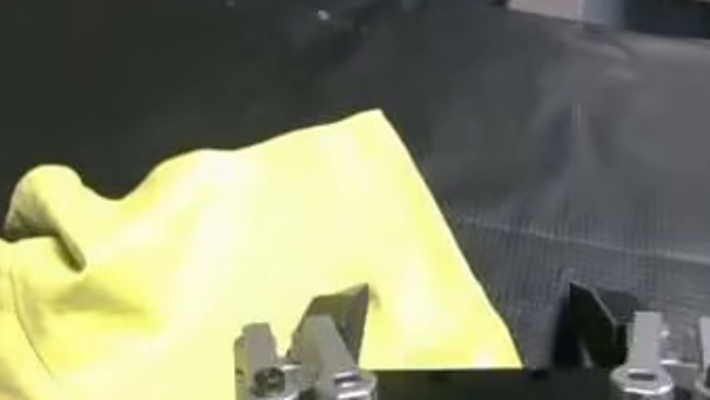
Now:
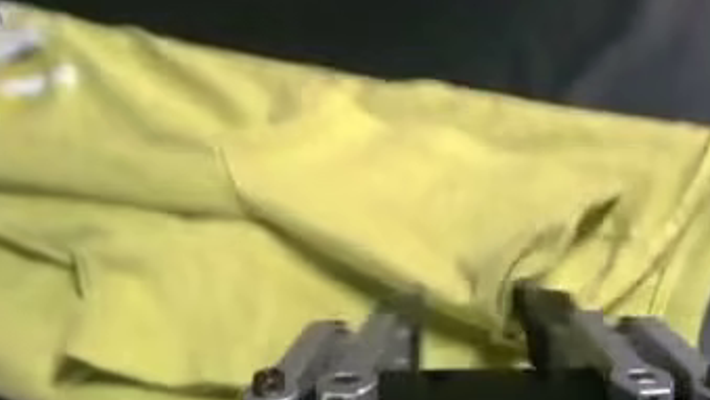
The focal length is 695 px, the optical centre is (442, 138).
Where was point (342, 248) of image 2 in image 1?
out of view
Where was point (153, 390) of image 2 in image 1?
out of view
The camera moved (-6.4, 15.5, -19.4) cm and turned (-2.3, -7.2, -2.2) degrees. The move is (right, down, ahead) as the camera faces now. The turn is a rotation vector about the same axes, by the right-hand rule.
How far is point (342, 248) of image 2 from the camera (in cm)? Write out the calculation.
Match in image 1: out of view, so can't triangulate
Estimated depth ≈ 26.9 cm
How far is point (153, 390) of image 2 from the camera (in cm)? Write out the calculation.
Match in image 1: out of view, so can't triangulate
Estimated depth ≈ 25.7 cm
